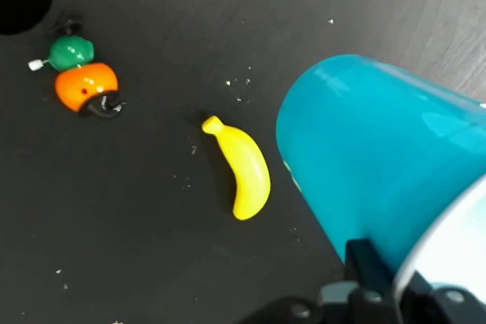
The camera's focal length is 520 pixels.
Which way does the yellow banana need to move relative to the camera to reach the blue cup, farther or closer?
closer

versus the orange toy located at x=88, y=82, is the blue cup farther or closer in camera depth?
closer

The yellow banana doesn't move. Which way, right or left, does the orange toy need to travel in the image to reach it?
right

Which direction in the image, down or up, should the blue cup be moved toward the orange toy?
up

